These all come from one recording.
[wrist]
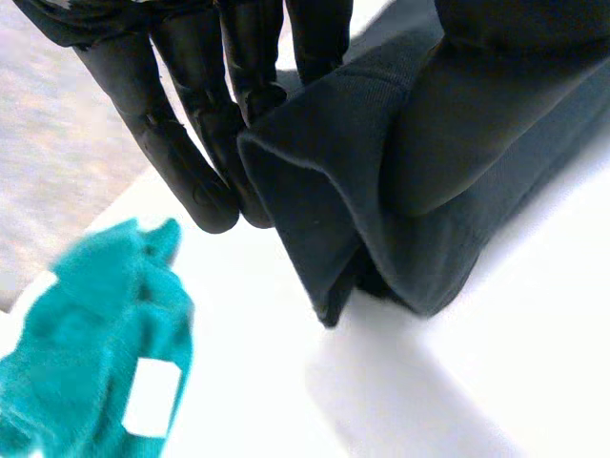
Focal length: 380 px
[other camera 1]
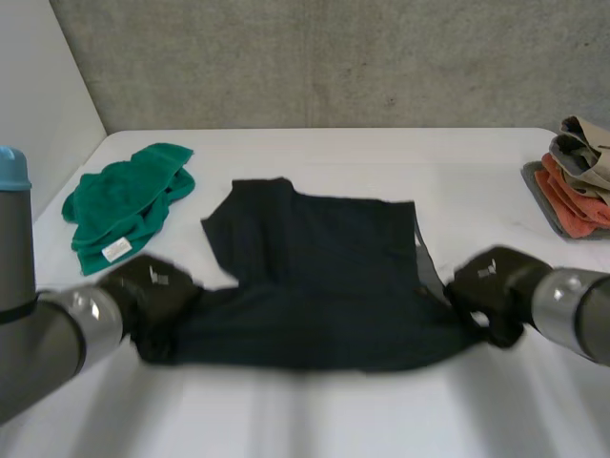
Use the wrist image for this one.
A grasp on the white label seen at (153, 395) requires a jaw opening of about 1.2 inches.
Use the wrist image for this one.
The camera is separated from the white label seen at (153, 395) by 10.5 inches.
